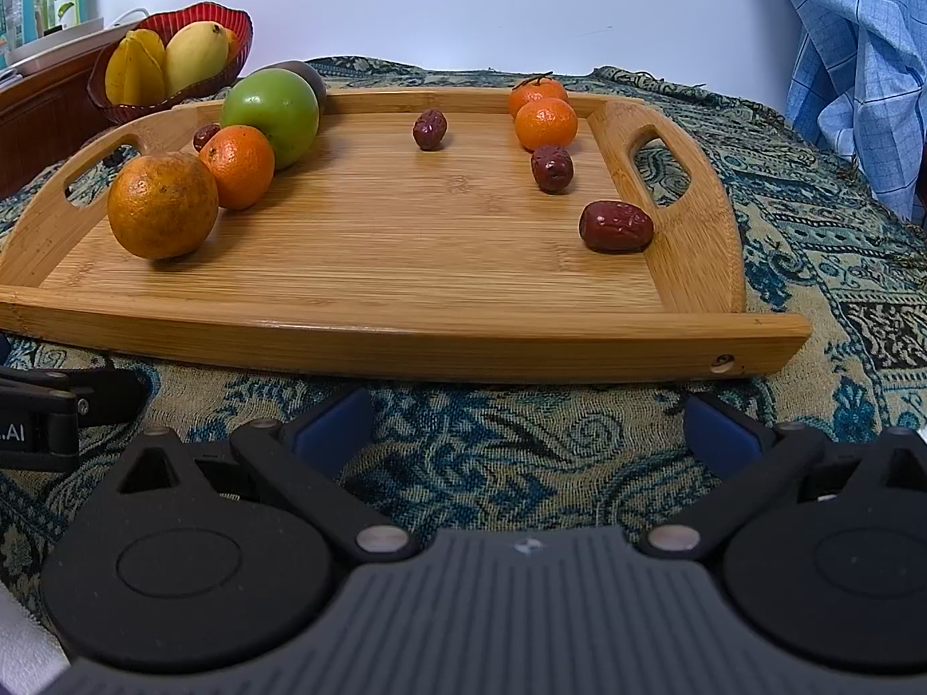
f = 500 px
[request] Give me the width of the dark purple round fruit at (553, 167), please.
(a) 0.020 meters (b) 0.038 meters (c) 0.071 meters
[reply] a
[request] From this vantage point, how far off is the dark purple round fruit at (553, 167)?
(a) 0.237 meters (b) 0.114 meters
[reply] a
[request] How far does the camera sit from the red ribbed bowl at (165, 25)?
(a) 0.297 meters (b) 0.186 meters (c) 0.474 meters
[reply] c
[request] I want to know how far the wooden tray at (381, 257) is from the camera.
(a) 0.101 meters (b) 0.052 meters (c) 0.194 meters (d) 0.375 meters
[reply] c
